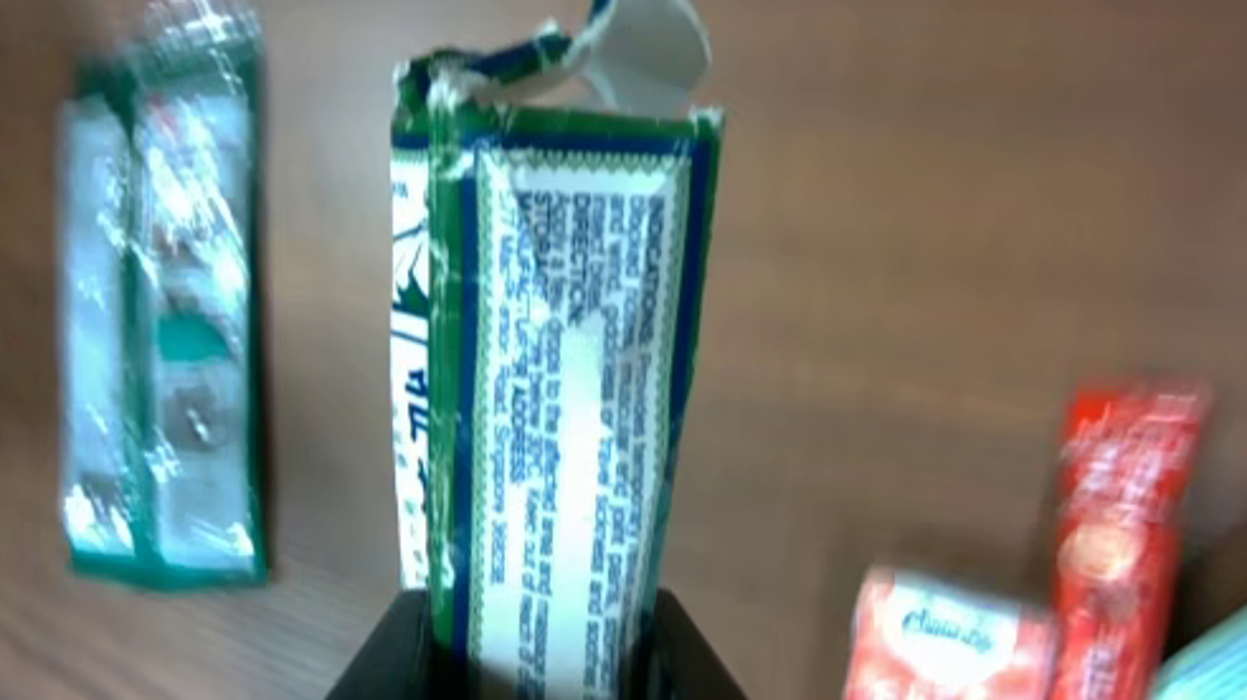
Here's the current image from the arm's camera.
Check which of the package at pixel x=163, y=112 and the red Nescafe stick sachet at pixel x=1134, y=427 is farther from the camera.
Answer: the package
Give me the longest visible dimension of the package at pixel x=163, y=112. Answer in cm.
Answer: 31.3 cm
